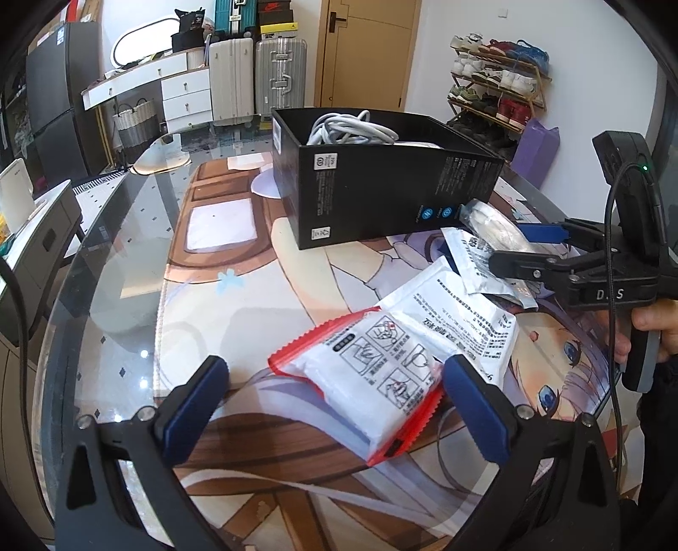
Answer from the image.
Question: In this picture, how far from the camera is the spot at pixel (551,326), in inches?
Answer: 5.9 in

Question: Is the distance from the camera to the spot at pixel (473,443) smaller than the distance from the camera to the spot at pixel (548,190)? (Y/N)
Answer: Y

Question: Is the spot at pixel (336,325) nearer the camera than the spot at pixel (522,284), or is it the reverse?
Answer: the spot at pixel (336,325)

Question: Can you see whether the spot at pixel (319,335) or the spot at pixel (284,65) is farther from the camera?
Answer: the spot at pixel (284,65)

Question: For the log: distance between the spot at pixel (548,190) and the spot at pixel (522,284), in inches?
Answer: 62.9 in

